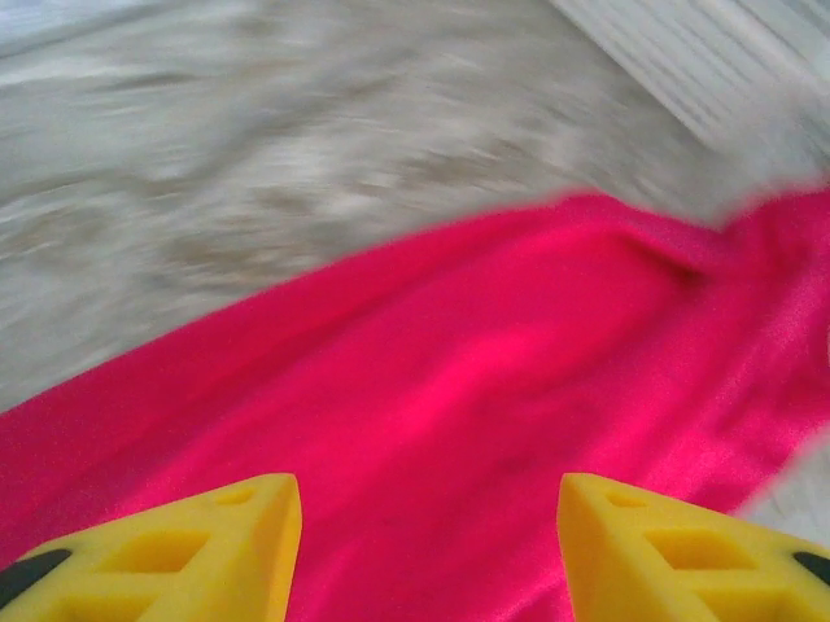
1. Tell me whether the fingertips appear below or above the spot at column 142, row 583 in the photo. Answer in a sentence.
In the photo, the fingertips are above the spot at column 142, row 583.
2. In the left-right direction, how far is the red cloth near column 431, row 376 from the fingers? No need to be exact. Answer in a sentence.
Centering the tool tip on the red cloth calls for a sideways translation of 2mm to the right.
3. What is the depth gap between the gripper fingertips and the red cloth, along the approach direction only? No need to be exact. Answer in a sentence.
Projected onto the approach axis, the distance from the fingertips to the red cloth comes to 167mm.
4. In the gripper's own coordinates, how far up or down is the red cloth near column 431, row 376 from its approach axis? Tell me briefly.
Go 80mm down.
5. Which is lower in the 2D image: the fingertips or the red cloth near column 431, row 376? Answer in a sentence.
The fingertips are lower in the 2D image.
